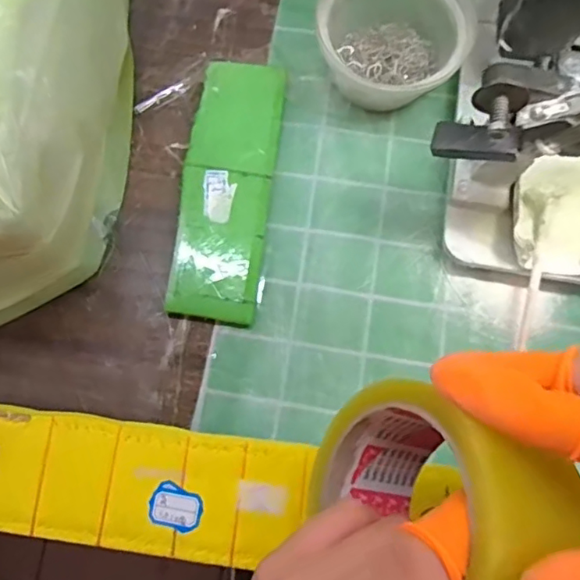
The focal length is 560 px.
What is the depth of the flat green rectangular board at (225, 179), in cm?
37.3
